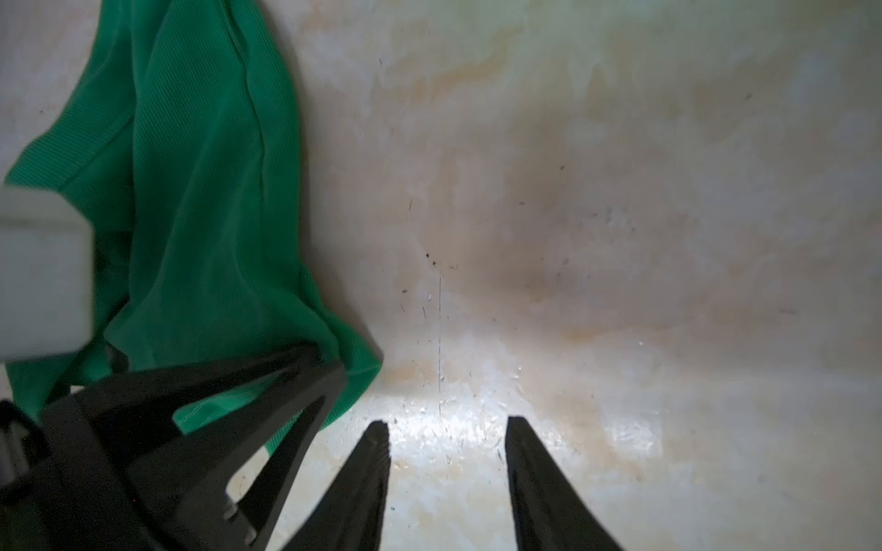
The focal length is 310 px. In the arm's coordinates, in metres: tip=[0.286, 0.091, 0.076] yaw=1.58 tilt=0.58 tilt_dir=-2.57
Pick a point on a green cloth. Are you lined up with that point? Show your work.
Green cloth: at (170, 148)
Going straight down, the gripper lands at: (483, 377)
Error right in the picture ≈ -0.181 m
Error up in the picture ≈ 0.120 m
Picture right, in the arm's axes = (cos(yaw), sin(yaw)) = (cos(1.58), sin(1.58)) = (-0.009, 1.000)
Picture up, in the arm's axes = (-sin(yaw), cos(yaw)) = (-1.000, -0.009)
Move = error right × picture right + error up × picture up = -0.181 × (-0.009, 1.000) + 0.120 × (-1.000, -0.009) = (-0.118, -0.182) m
New position = tip + move = (0.286, 0.091) + (-0.118, -0.182) = (0.168, -0.091) m
Distance to move = √((-0.118)² + (-0.182)²) = 0.217 m
Lined up (within 0.02 m)? 0.217 ≥ 0.02, so no
